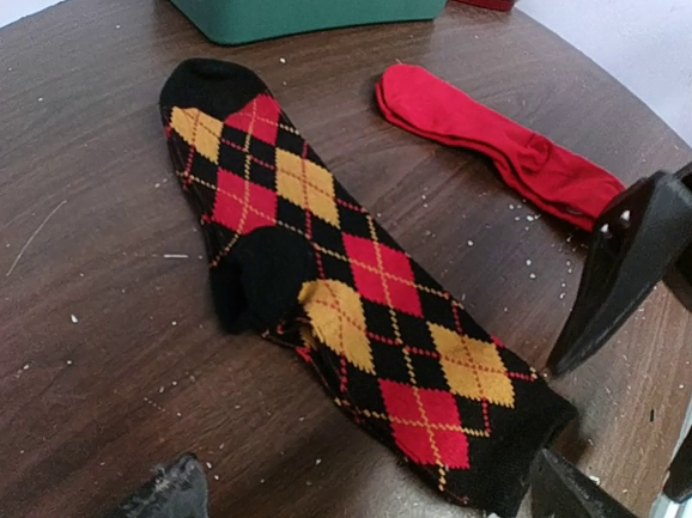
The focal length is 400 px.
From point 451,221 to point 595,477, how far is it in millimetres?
173

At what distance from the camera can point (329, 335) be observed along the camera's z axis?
16.5cm

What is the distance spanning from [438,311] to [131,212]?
6.75 inches

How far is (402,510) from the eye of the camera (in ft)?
0.48

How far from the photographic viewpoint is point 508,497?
0.475ft

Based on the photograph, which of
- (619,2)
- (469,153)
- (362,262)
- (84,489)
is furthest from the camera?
(619,2)

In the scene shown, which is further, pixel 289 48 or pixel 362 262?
pixel 289 48

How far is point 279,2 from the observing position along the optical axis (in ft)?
0.94

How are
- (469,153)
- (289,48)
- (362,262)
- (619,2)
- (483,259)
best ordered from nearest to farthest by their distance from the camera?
(362,262)
(483,259)
(469,153)
(289,48)
(619,2)

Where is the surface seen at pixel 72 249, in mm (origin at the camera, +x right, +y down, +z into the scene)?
(-145, -6, 180)

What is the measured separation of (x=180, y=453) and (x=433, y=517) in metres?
0.11

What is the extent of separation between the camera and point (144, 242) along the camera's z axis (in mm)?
191

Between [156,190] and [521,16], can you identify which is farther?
[521,16]

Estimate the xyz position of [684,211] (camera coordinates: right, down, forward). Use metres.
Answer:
(0.109, -0.017, 0.098)

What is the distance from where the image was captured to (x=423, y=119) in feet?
0.92

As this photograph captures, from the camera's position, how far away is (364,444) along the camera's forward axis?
0.16m

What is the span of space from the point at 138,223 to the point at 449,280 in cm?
17.2

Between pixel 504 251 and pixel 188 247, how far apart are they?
18.3cm

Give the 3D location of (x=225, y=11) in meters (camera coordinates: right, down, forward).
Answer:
(-0.097, -0.197, 0.271)

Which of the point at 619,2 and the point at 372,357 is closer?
the point at 372,357

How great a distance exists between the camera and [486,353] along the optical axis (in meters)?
0.18

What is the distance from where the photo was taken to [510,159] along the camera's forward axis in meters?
0.26

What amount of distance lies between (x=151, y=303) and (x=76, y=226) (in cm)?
6.9
